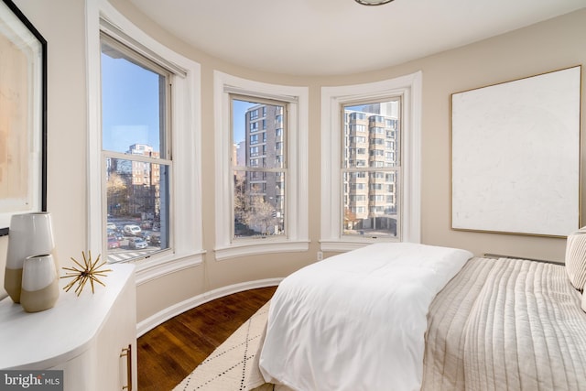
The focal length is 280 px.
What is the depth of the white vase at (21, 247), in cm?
91.0
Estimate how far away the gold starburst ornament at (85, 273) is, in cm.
104.4
